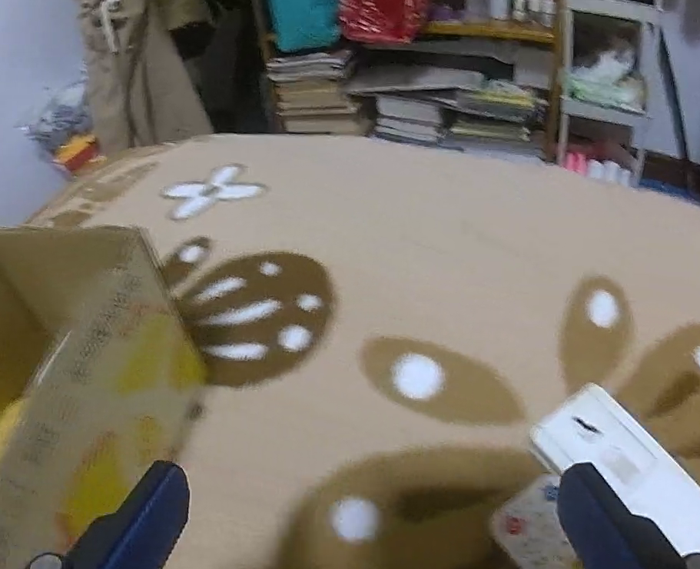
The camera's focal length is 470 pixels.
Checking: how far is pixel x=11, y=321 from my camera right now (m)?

0.255

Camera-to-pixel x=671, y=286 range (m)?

0.269

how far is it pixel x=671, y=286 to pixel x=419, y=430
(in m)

0.203

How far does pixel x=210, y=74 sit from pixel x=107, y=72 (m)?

0.275

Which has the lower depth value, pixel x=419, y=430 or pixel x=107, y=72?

pixel x=419, y=430

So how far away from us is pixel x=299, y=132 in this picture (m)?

1.182

